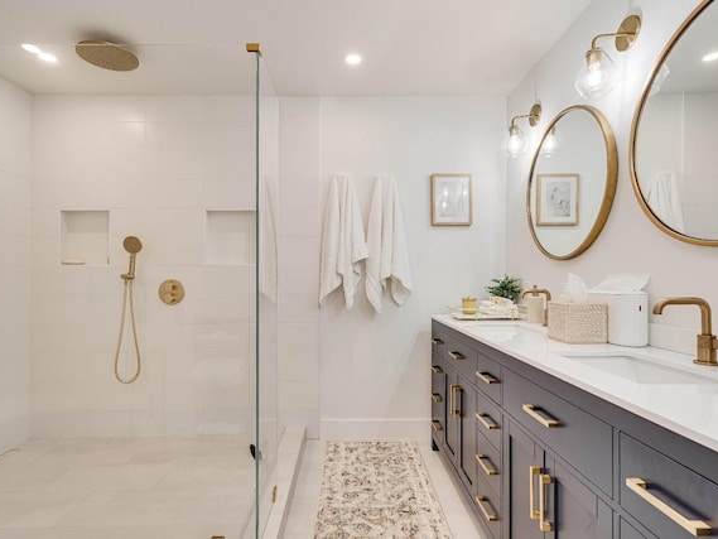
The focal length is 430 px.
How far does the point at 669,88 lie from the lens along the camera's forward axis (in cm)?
148

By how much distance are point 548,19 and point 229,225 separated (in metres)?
1.84

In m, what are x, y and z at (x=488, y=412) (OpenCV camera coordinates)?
(0.54, 0.59, 1.77)

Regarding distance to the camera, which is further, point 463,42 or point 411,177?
point 411,177

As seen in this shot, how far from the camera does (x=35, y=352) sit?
1.87m

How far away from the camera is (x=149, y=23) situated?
2159 millimetres

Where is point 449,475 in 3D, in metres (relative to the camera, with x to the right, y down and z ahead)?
(0.53, 1.19, 2.50)

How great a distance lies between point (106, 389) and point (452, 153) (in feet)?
8.34

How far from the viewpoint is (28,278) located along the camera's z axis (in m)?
1.85

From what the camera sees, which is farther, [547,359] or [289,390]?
[289,390]

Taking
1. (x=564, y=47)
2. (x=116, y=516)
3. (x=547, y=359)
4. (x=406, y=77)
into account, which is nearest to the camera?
(x=547, y=359)

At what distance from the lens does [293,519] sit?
2070 mm

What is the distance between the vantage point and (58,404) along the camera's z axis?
6.10 feet

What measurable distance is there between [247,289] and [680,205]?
1611 mm

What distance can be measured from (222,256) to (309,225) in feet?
4.40

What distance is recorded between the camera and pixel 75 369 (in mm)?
1874

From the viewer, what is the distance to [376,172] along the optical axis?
310 centimetres

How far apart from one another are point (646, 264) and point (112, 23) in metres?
2.64

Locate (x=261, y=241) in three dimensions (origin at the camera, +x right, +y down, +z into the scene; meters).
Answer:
(-0.41, -0.12, 1.83)

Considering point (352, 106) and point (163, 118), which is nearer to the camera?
point (163, 118)

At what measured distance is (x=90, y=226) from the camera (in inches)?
73.0

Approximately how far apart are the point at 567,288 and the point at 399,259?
4.15 feet

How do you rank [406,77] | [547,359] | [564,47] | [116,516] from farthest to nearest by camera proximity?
[406,77]
[564,47]
[116,516]
[547,359]
